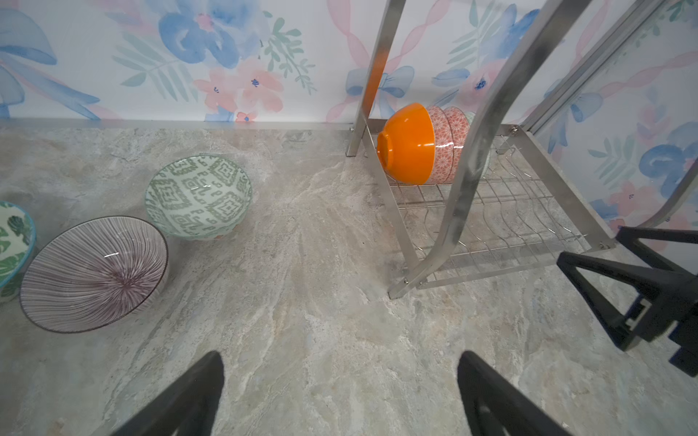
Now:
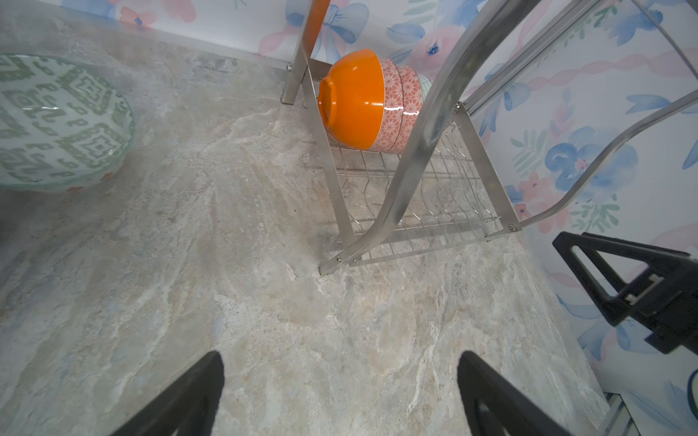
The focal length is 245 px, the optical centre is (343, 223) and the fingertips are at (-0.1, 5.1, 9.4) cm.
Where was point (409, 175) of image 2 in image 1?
[459, 201]
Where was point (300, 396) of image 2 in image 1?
[380, 410]
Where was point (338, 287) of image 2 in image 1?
[407, 310]
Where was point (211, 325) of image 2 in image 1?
[304, 339]
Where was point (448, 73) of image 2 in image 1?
[485, 111]
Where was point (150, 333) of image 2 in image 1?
[262, 342]
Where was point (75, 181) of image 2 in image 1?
[217, 231]
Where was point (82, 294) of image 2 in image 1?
[220, 311]
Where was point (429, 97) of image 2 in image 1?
[470, 134]
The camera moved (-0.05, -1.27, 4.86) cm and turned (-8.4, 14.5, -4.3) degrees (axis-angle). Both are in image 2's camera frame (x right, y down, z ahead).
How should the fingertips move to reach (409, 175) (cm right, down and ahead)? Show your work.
Match in image 1: (459, 201)
Lens distortion: small
Corrected for the turn = (459, 201) rotated by (8.4, -14.5, 4.3) degrees = (394, 173)
Shift in x = 394 - 409 = -15 px
Pixels from centre = 394 - 343 = 51 px
Depth = (focal length * move right - pixels from centre * move ahead) / shift = (245 * (-0.05) - 51 * 4.86) / (-15) = (-12.25 - 247.86) / (-15) = -260.11 / (-15) = 17.3 cm
Right of the camera: about 4.6 cm
Down from the camera: about -3.1 cm
From the fingertips = (right, down, depth) - fingertips = (4.6, -3.1, 17.3) - (-0.1, 5.1, 9.4) = (4.7, -8.2, 7.9) cm
Between the fingers? no
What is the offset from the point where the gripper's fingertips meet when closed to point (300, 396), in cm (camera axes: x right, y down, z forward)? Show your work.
Match in image 1: (380, 410)
Lens distortion: small
Corrected for the turn = (380, 410) rotated by (8.4, -14.5, 4.3) degrees = (305, 358)
Shift in y = 358 - 396 = -38 px
Pixels from centre = 358 - 223 = 135 px
Depth = (focal length * move down - pixels from centre * move ahead) / shift = (245 * (-1.27) - 135 * 4.86) / (-38) = (-311.15 - 656.1) / (-38) = -967.25 / (-38) = 25.5 cm
Right of the camera: about -4.5 cm
Down from the camera: about 16.9 cm
From the fingertips = (right, down, depth) - fingertips = (-4.5, 16.9, 25.5) - (-0.1, 5.1, 9.4) = (-4.4, 11.8, 16.1) cm
Between the fingers? no
